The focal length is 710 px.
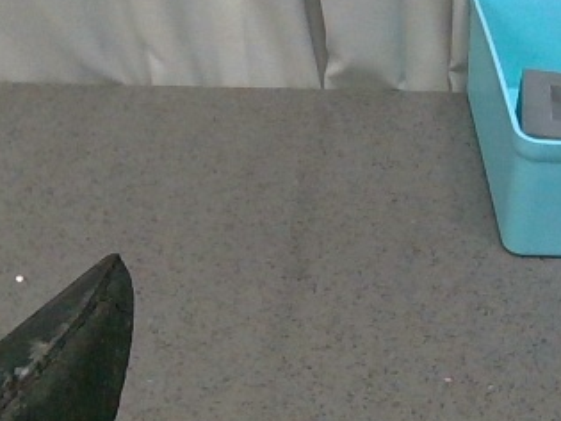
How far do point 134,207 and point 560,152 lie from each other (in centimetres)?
30.2

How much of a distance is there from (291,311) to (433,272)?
0.324ft

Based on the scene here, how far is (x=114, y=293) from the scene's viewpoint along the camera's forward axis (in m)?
0.095

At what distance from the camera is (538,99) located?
474mm

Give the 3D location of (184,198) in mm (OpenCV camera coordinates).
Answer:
(-70, -9, 541)

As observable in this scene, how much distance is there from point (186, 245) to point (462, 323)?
19.3cm

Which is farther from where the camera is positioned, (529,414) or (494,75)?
(494,75)

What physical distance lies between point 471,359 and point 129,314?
0.346 m

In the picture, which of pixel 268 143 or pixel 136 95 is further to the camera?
pixel 136 95

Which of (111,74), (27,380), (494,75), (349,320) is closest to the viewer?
(27,380)

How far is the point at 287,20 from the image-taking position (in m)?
0.613

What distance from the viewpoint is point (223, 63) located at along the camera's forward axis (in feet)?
2.159

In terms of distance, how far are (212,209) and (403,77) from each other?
23.9 cm

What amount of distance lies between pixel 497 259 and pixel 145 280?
0.768 ft

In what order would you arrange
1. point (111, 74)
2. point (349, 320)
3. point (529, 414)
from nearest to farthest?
point (529, 414) < point (349, 320) < point (111, 74)

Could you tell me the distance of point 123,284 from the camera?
0.099m

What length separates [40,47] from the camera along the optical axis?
65.4 centimetres

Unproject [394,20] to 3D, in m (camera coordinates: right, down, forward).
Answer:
(0.100, -0.166, 0.607)

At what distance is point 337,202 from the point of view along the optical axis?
532 mm

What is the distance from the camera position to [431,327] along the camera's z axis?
434mm

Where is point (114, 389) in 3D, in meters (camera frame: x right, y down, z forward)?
(-0.021, 0.023, 0.097)

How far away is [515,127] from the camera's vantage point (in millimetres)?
417

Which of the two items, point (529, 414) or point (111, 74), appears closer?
point (529, 414)
